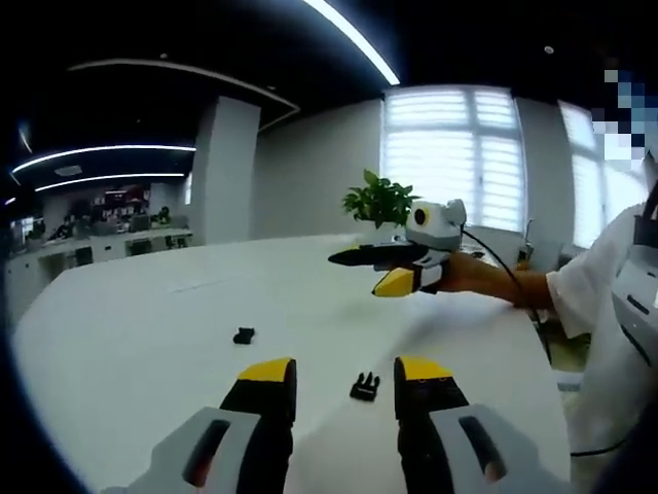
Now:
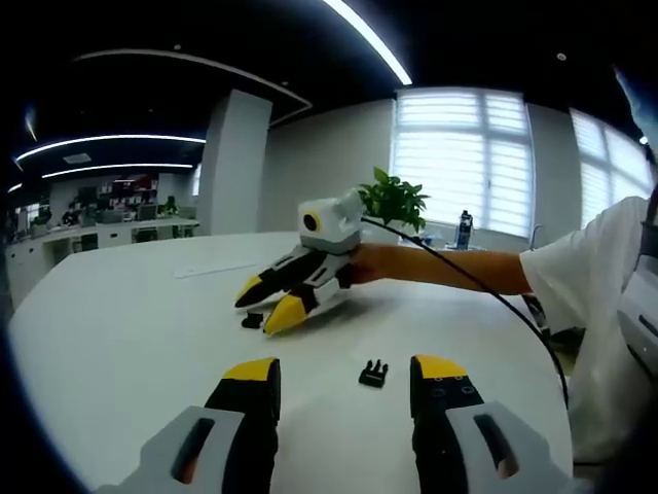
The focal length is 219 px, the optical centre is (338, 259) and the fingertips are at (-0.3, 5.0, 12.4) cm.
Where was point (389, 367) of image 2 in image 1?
[380, 380]
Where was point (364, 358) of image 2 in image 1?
[355, 371]
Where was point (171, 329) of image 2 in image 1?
[168, 347]
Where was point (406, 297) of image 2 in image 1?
[399, 304]
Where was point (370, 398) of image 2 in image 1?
[362, 413]
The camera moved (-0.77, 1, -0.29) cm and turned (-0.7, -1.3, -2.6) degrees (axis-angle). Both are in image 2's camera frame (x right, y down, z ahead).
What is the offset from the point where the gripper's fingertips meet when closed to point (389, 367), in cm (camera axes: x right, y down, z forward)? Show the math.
In image 1: (380, 380)
Lens distortion: too large to triangulate
Estimated depth ~ 17.6 cm
Right of the camera ~ 4.5 cm
Down from the camera ~ 9.7 cm
Offset = (right, down, depth) - fingertips = (4.5, 9.7, 17.6) - (-0.3, 5.0, 12.4) = (4.8, 4.7, 5.2) cm
Would closing now pinch that exact spot? no
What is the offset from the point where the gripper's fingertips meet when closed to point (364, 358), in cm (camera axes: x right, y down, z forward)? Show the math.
In image 1: (355, 371)
Lens distortion: too large to triangulate
Estimated depth ~ 18.9 cm
Right of the camera ~ 2.4 cm
Down from the camera ~ 9.2 cm
Offset = (right, down, depth) - fingertips = (2.4, 9.2, 18.9) - (-0.3, 5.0, 12.4) = (2.7, 4.2, 6.5) cm
Would closing now pinch that exact spot? no
